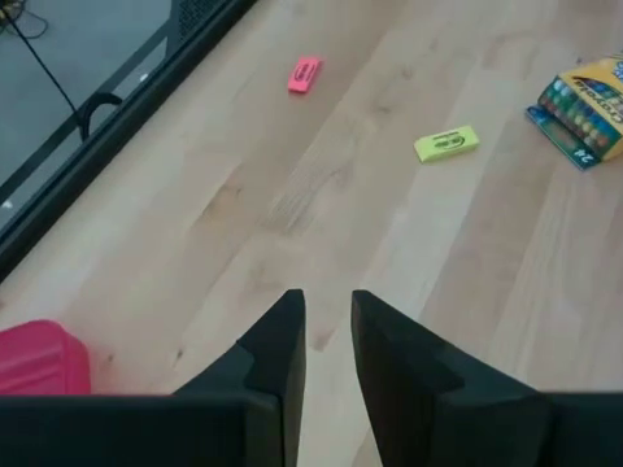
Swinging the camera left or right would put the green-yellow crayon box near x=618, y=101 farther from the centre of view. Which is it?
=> left
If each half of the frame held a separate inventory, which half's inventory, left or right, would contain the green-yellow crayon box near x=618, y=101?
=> right
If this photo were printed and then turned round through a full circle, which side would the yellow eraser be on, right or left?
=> right
